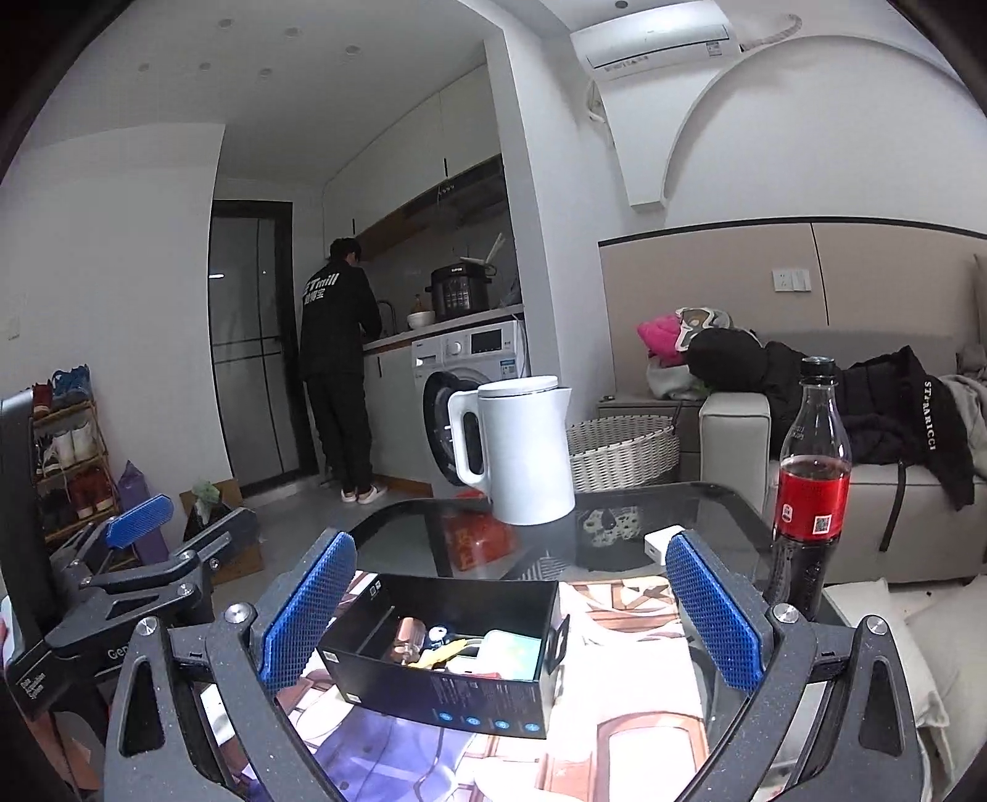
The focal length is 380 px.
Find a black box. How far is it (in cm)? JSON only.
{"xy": [355, 647], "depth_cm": 27.2}
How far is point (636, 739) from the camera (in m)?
0.187
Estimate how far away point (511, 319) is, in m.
1.465
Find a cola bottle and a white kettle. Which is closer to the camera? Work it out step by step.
Cola bottle: pixel (813, 480), depth: about 20.1 cm
White kettle: pixel (525, 477), depth: about 58.5 cm
Compare the depths: 20.1 < 58.5
Closer to the camera: cola bottle
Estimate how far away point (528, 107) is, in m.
1.179
